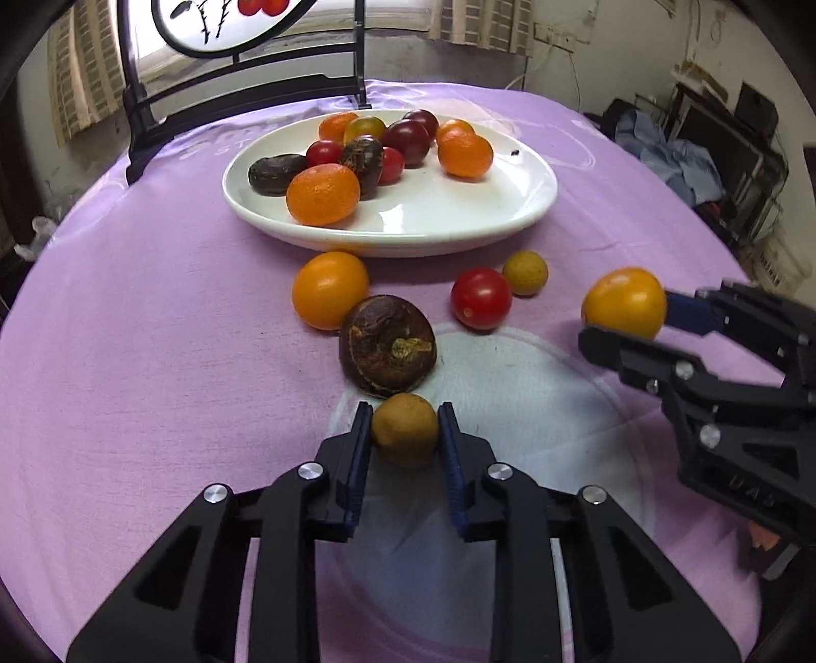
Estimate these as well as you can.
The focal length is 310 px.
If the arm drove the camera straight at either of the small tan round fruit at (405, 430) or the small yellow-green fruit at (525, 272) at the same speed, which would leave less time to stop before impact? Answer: The small tan round fruit.
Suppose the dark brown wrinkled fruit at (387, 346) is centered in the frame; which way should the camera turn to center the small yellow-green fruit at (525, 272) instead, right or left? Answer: Right.
